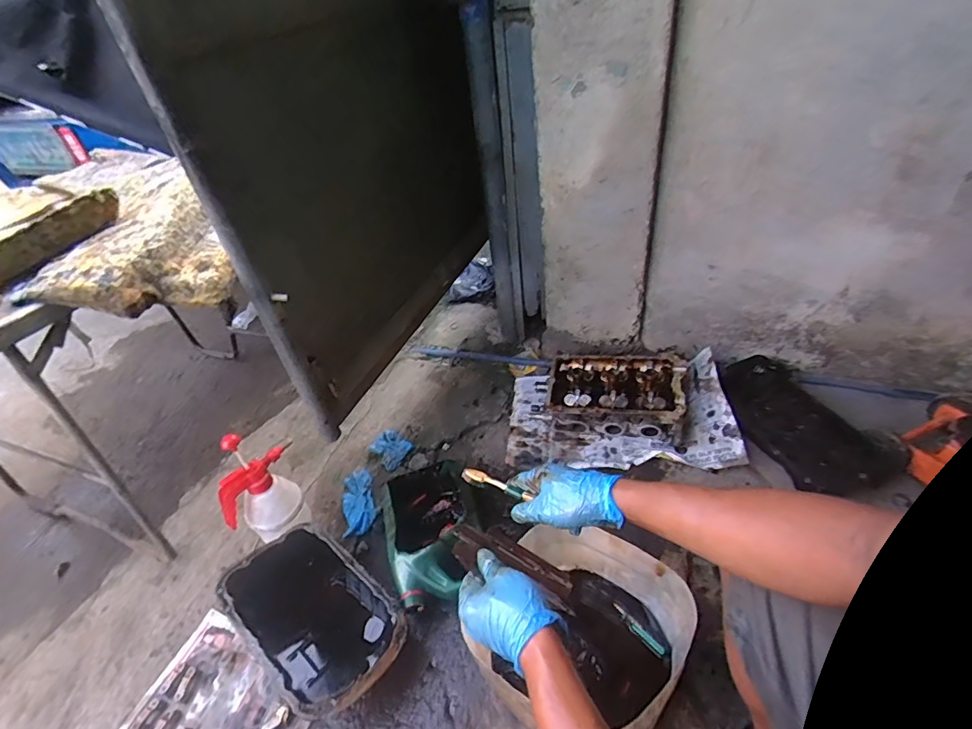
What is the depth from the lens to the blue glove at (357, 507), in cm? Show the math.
Edges: (357, 469), (360, 536)
True size across the view ≈ 15.9 cm
Size in the image = √((360 − 357)² + (536 − 469)²) = 67 px
Focal length ≈ 480 px
Depth = focal length × true size ÷ size in the image = 480 × 15.9 ÷ 67 = 113.9 cm
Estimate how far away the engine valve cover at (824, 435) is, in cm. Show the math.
Edges: (718, 367), (885, 484)
True size across the view ≈ 44.7 cm
Size in the image = √((885 − 718)² + (484 − 367)²) = 204 px
Depth = focal length × true size ÷ size in the image = 480 × 44.7 ÷ 204 = 105.2 cm
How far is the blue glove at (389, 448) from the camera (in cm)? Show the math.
Edges: (385, 469), (412, 442)
True size across the view ≈ 10.0 cm
Size in the image = √((412 − 385)² + (469 − 442)²) = 38 px
Depth = focal length × true size ÷ size in the image = 480 × 10.0 ÷ 38 = 126.3 cm
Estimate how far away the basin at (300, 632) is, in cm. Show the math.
Edges: (257, 548), (360, 698)
True size across the view ≈ 32.7 cm
Size in the image = √((360 − 257)² + (698 − 548)²) = 182 px
Depth = focal length × true size ÷ size in the image = 480 × 32.7 ÷ 182 = 86.2 cm
